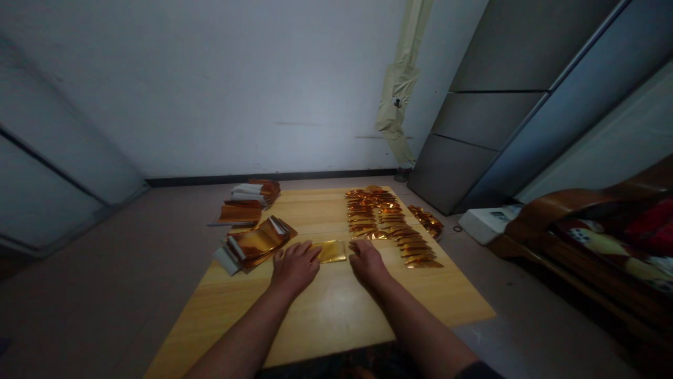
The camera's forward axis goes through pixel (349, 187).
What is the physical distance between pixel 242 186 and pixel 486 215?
4.786 ft

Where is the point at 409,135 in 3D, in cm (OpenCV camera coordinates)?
(62.1, -71.3, 171.2)

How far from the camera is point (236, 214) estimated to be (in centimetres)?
55.5

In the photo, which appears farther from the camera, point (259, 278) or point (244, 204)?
point (244, 204)

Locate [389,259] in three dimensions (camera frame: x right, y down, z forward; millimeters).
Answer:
(105, 251, 434)

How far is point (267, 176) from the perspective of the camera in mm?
1935

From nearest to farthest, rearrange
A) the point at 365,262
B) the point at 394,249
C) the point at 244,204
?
the point at 365,262
the point at 394,249
the point at 244,204

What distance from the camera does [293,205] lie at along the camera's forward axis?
0.618 meters

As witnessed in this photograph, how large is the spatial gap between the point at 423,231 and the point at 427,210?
105.9 centimetres

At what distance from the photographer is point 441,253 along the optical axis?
0.452 m

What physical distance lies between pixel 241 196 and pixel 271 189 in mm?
97

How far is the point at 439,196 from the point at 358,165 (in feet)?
2.876

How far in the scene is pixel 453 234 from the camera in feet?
3.902

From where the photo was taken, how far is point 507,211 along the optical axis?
1.176 m

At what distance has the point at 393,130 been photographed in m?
1.638

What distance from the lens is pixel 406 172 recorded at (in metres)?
1.937

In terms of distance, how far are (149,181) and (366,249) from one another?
2.322 m

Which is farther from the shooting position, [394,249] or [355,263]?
[394,249]

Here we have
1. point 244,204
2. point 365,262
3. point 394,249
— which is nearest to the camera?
point 365,262

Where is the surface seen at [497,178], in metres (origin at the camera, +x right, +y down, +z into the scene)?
(1.003, -0.079, 1.124)

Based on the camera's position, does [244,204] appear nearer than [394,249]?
No

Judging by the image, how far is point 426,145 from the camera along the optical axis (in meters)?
1.403

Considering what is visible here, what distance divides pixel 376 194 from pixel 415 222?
0.671ft
